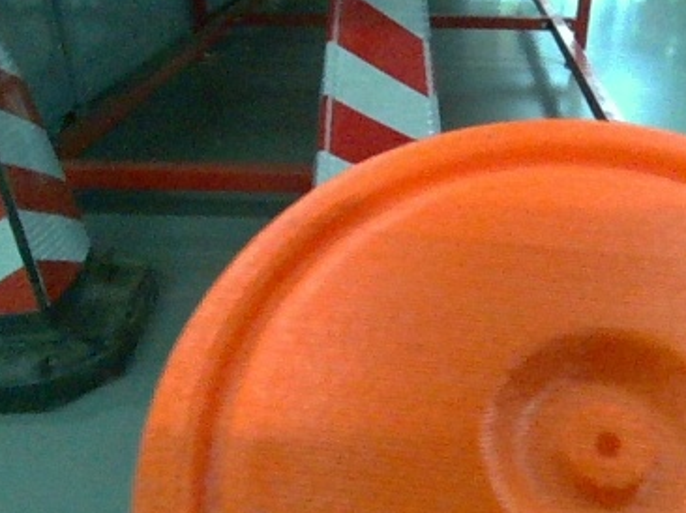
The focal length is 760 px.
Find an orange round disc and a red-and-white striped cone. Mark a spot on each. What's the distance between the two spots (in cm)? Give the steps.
Orange round disc: pixel (566, 427), depth ≈ 7.5 cm
Red-and-white striped cone: pixel (379, 85), depth ≈ 91.8 cm
Difference in the image plane ≈ 28.4 cm
Depth difference = 91.8 - 7.5 = 84.3 cm
Distance = √(difference in the image plane² + depth difference²) = √(28.4² + 84.3²) = 89.0 cm
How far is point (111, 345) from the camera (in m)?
1.024
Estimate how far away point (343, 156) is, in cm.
94.6
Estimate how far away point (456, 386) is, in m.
0.078
